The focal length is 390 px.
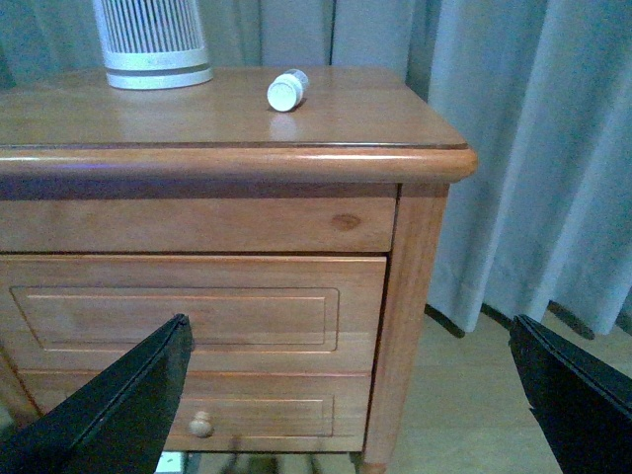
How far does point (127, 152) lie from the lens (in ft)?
0.907

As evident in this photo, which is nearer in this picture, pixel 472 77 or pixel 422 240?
pixel 422 240

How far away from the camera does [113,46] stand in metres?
0.460

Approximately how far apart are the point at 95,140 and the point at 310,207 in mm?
167

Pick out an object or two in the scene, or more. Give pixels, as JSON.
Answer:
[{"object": "drawer", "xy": [192, 310]}]

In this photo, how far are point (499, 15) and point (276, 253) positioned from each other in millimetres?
501

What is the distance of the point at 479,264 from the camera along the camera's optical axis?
71.6 cm

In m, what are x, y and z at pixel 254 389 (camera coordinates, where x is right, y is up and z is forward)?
(-0.068, -0.162, 0.428)

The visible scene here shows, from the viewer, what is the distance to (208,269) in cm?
33.8

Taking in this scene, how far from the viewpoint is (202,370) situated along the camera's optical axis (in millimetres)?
410

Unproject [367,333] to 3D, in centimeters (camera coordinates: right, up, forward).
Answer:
(5.0, -8.9, 38.3)

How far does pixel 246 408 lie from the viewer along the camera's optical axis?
0.446 meters

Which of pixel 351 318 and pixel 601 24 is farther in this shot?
pixel 601 24

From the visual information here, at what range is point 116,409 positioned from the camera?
68 millimetres

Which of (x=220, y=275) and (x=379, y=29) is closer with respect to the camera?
(x=220, y=275)

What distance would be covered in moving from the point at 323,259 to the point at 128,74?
34.3 centimetres

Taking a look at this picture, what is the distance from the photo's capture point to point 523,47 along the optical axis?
55.0cm

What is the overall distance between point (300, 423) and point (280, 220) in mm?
276
